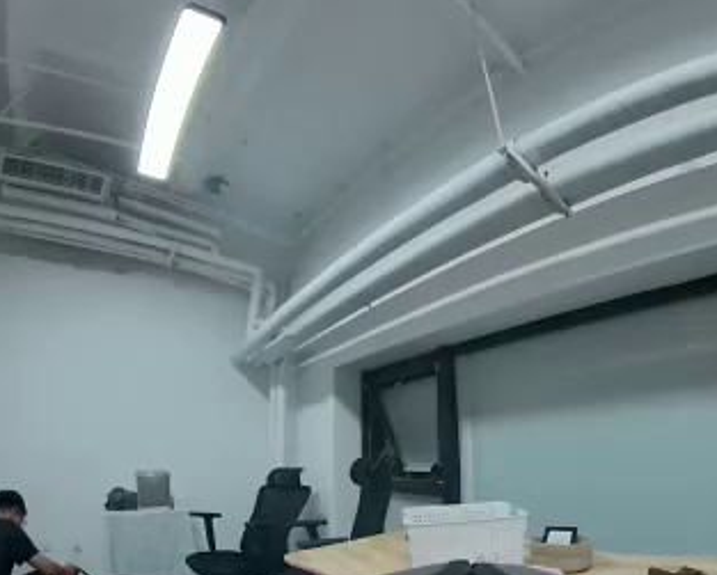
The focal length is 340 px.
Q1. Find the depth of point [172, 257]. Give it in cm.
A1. 316

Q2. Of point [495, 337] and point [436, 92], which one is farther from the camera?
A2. point [436, 92]

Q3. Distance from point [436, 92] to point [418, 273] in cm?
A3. 139

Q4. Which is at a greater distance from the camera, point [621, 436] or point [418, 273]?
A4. point [418, 273]

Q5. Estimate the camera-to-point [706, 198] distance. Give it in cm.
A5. 91

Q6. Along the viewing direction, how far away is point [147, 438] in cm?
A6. 279

